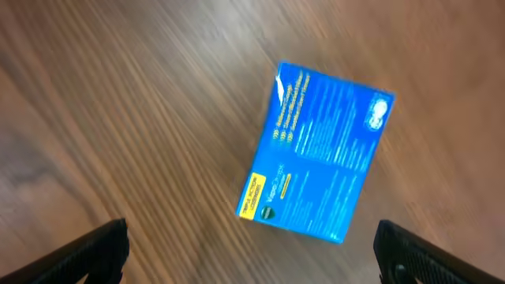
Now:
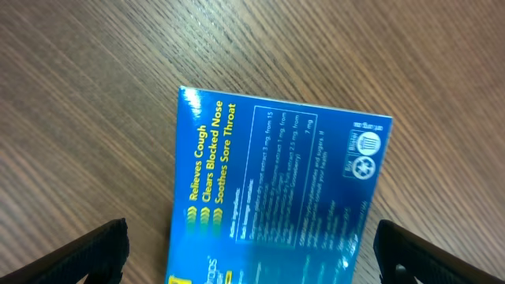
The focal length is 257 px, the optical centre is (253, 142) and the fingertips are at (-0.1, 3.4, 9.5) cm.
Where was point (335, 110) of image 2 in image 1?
[364, 86]
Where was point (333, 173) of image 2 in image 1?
[358, 123]
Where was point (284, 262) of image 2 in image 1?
[322, 172]
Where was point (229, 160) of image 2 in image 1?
[302, 106]
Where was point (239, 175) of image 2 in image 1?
[306, 115]
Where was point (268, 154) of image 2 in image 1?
[324, 105]
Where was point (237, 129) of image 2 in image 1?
[309, 89]
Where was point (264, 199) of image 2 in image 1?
[317, 131]
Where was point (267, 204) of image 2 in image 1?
[318, 135]
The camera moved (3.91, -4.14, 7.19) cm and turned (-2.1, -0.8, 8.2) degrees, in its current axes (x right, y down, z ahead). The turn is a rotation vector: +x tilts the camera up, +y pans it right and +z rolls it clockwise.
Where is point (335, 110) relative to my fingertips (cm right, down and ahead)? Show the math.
In image 1: (364, 86)
Lens distortion: small
With the camera's turn undone = (364, 86) rotated by (2.1, 0.8, -8.2) degrees = (359, 60)
Parallax in y = 60 − 110 = -50 px
Pixels from centre = 60 − 142 = -82 px
Depth = (focal length × move down − pixels from centre × move ahead) ÷ parallax = (257 × (-4.14) − (-82) × 7.19) ÷ (-50) = (-1063.98 − (-589.58)) ÷ (-50) = -474.4 ÷ (-50) = 9.5 cm
Right of the camera = (x − centre x) × depth ÷ focal length = (335 − 253) × 9.5 ÷ 257 = 3.0 cm
Down from the camera = (y − centre y) × depth ÷ focal length = (110 − 142) × 9.5 ÷ 257 = -1.2 cm
Offset = (right, down, depth) − fingertips = (3.0, -1.2, 9.5) − (-0.1, 3.4, 9.5) = (3.1, -4.6, 0.0) cm
Would closing now pinch that exact spot? no
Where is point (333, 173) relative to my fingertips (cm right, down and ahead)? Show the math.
In image 1: (358, 123)
Lens distortion: small
With the camera's turn undone = (358, 123) rotated by (2.1, 0.8, -8.2) degrees = (358, 98)
Parallax in y = 98 − 173 = -75 px
Pixels from centre = 98 − 142 = -44 px
Depth = (focal length × move down − pixels from centre × move ahead) ÷ parallax = (257 × (-4.14) − (-44) × 7.19) ÷ (-75) = (-1063.98 − (-316.36)) ÷ (-75) = -747.62 ÷ (-75) = 10.0 cm
Right of the camera = (x − centre x) × depth ÷ focal length = (333 − 253) × 10.0 ÷ 257 = 3.1 cm
Down from the camera = (y − centre y) × depth ÷ focal length = (173 − 142) × 10.0 ÷ 257 = 1.2 cm
Offset = (right, down, depth) − fingertips = (3.1, 1.2, 10.0) − (-0.1, 3.4, 9.5) = (3.2, -2.2, 0.5) cm
Would closing now pinch that exact spot? maybe
